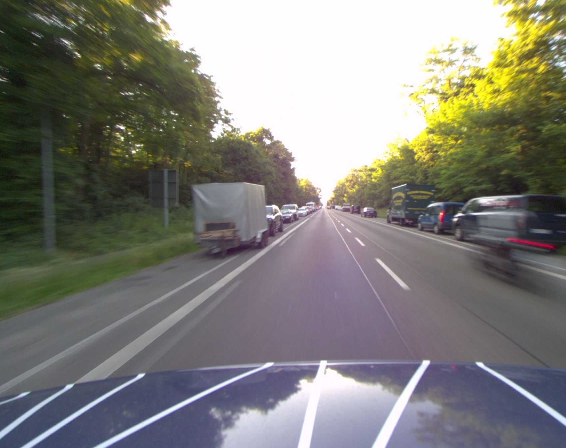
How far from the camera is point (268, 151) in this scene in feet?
205

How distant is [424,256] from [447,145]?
2563 cm

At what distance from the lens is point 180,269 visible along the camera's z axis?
367 inches

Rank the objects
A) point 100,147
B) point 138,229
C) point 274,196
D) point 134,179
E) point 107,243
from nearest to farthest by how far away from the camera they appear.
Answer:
1. point 107,243
2. point 138,229
3. point 100,147
4. point 134,179
5. point 274,196

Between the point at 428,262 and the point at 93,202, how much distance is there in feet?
74.1

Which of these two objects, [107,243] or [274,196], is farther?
[274,196]

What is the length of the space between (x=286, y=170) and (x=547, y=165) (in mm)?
51902

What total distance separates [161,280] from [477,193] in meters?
26.8

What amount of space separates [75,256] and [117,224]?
4009 mm

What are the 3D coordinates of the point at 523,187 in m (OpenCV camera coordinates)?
(20.48, -3.10, 23.02)

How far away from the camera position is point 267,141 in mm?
61316

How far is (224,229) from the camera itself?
10.4m

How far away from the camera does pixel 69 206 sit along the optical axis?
19.8 meters

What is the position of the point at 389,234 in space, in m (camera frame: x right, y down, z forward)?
(6.11, 0.61, 16.45)

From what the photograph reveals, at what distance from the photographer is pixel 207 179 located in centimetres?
3177

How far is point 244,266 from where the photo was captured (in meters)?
9.21

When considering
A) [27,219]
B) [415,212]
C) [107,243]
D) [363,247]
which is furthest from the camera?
[415,212]

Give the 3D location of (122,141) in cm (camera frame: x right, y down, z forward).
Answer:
(-1200, -642, 2504)

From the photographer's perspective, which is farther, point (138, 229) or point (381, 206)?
point (381, 206)

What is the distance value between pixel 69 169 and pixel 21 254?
3.51 meters

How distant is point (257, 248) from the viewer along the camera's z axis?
41.8ft

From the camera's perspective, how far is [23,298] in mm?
6526
